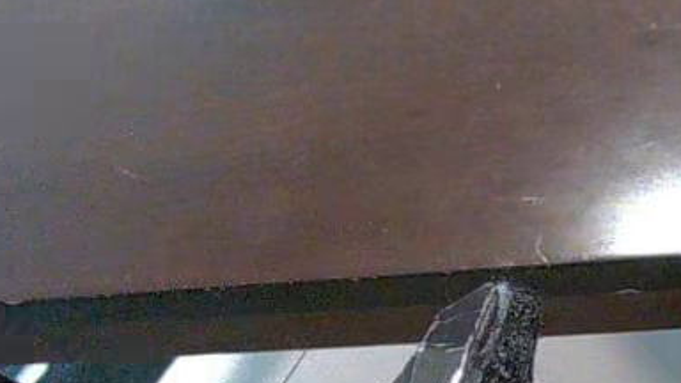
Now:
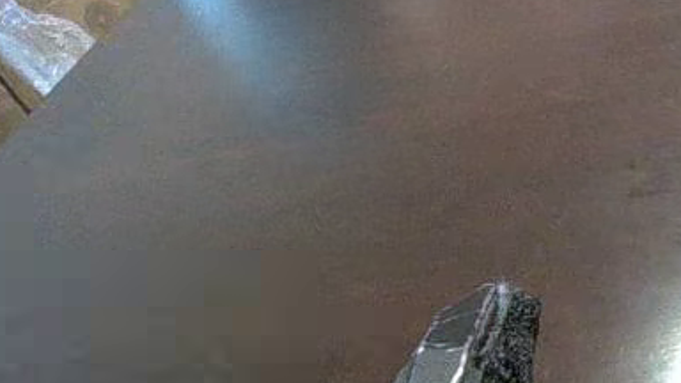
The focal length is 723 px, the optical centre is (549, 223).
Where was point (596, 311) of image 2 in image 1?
[553, 111]
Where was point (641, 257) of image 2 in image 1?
[603, 57]
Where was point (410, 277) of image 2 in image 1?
[339, 77]
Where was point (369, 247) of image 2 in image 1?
[291, 46]
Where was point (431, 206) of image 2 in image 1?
[363, 3]
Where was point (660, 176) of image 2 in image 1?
out of view
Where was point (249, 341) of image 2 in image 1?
[150, 145]
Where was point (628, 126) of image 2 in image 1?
out of view
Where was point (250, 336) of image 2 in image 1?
[152, 140]
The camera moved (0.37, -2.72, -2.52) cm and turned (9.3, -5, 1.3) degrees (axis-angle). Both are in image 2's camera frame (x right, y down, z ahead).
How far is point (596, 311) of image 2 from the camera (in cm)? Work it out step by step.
Match in image 1: (553, 111)
Lens distortion: small
Without the rotation = (553, 111) rotated by (-9.3, 5, -1.3) degrees = (615, 228)
Disparity in y = 228 - 311 = -83 px
Pixels from centre = 228 - 223 = 5 px
Depth = (focal length * move down - pixels from centre * move ahead) / disparity = (723 * (-2.72) - 5 * (-2.52)) / (-83) = (-1966.56 - (-12.6)) / (-83) = -1953.96 / (-83) = 23.5 cm
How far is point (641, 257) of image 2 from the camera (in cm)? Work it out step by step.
Match in image 1: (603, 57)
Lens distortion: small
Without the rotation = (603, 57) rotated by (-9.3, 5, -1.3) degrees = (663, 174)
Disparity in y = 174 - 257 = -83 px
Pixels from centre = 174 - 223 = -49 px
Depth = (focal length * move down - pixels from centre * move ahead) / disparity = (723 * (-2.72) - (-49) * (-2.52)) / (-83) = (-1966.56 - 123.48) / (-83) = -2090.04 / (-83) = 25.2 cm
